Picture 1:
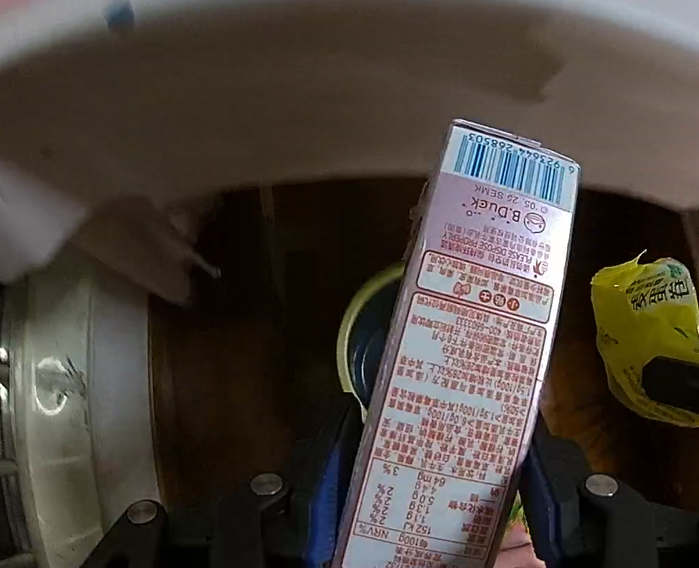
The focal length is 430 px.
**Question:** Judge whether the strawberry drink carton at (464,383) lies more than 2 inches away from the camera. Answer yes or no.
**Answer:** Yes

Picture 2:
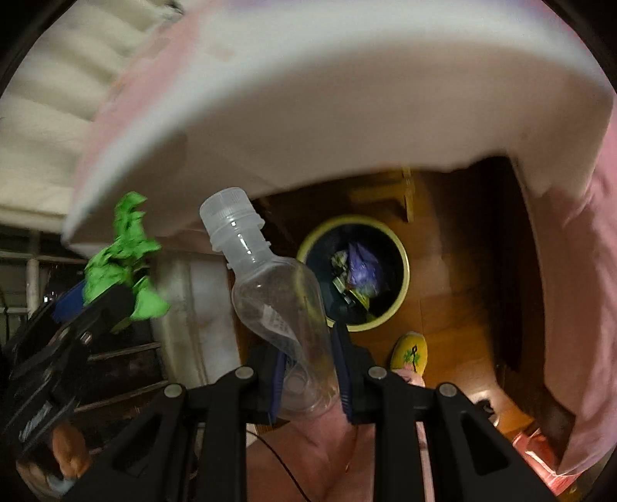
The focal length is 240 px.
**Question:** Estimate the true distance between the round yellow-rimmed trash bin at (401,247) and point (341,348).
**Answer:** I'd say 15.9 inches.

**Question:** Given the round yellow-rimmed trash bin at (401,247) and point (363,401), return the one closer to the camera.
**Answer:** Point (363,401) is closer to the camera.

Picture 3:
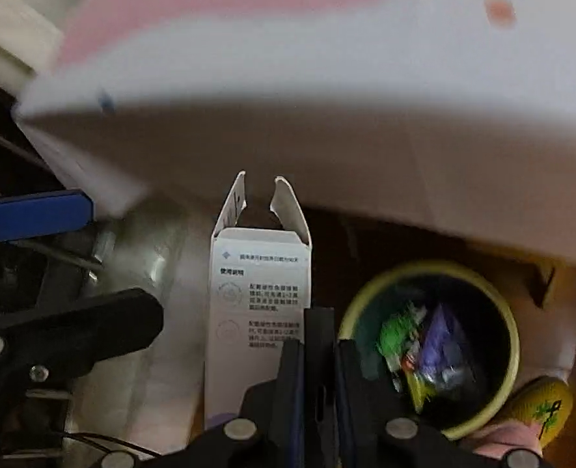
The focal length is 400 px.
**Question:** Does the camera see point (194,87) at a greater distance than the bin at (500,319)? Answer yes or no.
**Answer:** No

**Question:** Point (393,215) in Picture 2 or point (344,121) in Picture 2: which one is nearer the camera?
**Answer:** The nearer one is point (344,121) in Picture 2.

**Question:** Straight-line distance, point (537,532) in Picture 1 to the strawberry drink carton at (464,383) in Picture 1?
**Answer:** Looks like 1.4 inches.

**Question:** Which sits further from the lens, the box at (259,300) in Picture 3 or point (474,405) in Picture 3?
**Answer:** Point (474,405) in Picture 3 lies farther out.

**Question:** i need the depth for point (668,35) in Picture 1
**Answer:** Somewhere near 4.7 inches.

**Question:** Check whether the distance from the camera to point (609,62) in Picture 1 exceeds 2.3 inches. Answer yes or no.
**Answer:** Yes

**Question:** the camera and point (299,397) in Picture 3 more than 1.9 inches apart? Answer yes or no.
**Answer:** Yes

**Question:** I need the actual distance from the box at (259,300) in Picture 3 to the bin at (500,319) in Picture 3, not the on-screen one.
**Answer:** About 18.0 inches, straight-line.

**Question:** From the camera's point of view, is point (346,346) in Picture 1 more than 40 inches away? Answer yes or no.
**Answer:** No

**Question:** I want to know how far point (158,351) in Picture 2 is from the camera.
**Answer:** I'd estimate 21.2 inches.

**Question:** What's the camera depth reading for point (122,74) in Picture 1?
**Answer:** That's 5.7 inches.

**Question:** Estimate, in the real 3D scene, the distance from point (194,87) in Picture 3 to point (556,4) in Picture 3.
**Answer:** 6.7 inches

